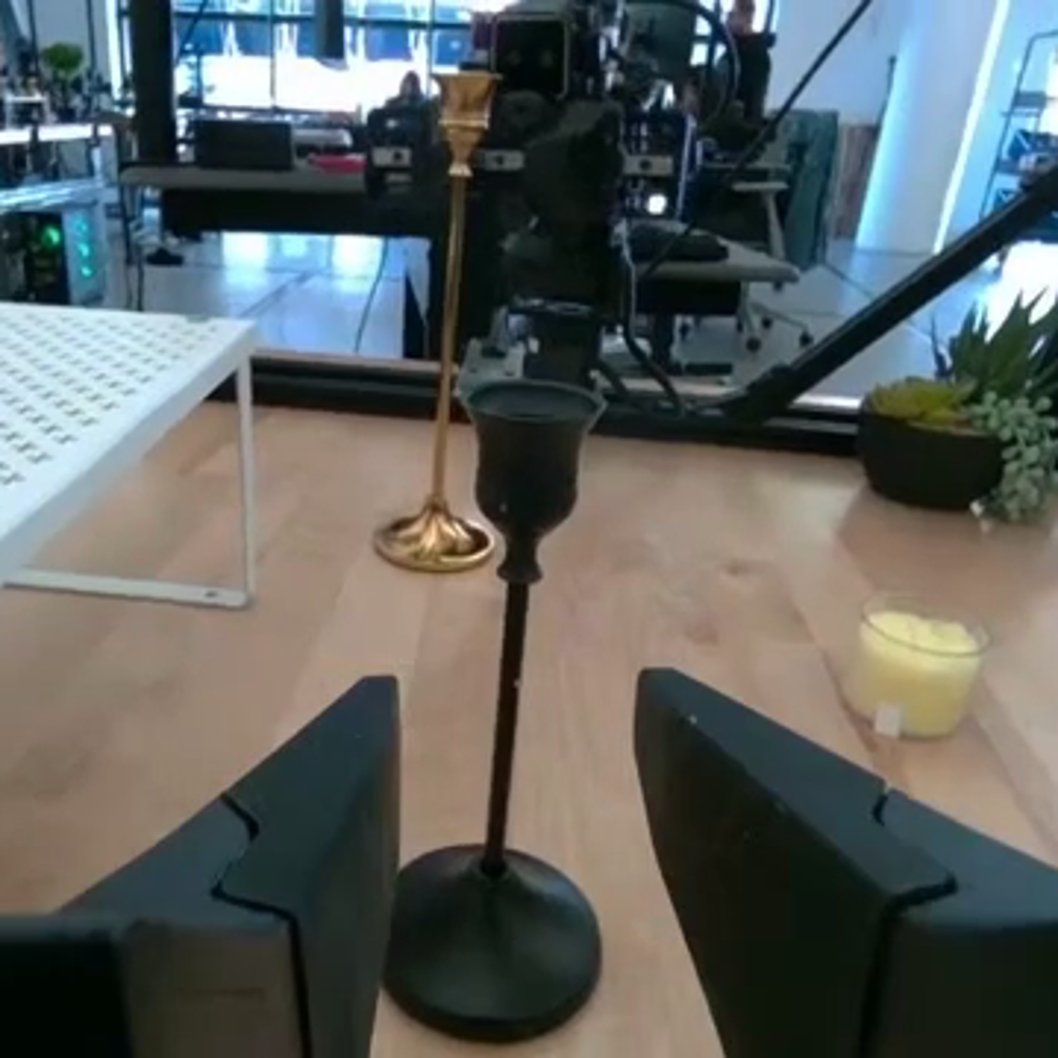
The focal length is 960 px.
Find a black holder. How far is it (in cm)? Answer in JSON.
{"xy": [495, 950], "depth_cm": 26.8}
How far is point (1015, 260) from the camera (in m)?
0.678
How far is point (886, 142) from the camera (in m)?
3.813
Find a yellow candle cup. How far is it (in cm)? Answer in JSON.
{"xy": [915, 671], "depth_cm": 38.1}
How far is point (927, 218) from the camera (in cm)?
381.9
